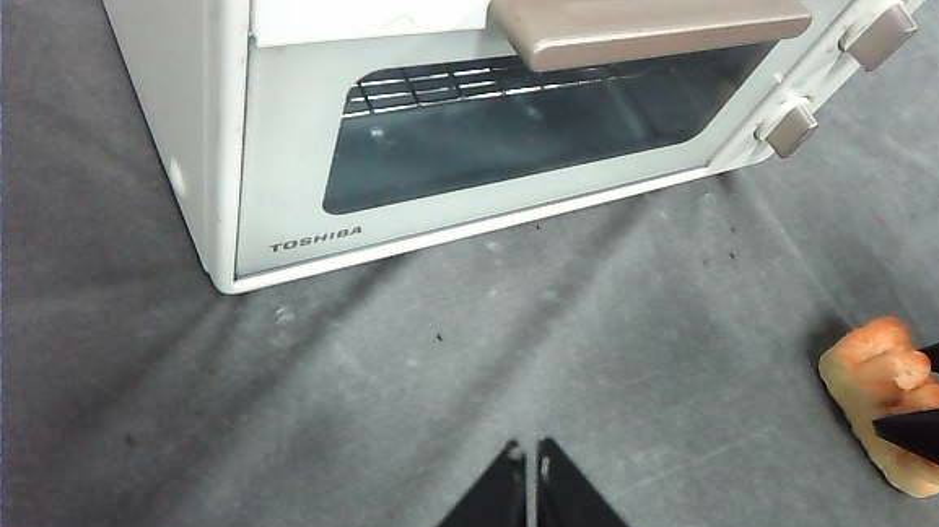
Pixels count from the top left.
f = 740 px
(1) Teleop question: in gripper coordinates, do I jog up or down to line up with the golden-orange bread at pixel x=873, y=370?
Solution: down
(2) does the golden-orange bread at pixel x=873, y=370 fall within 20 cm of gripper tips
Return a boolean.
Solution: false
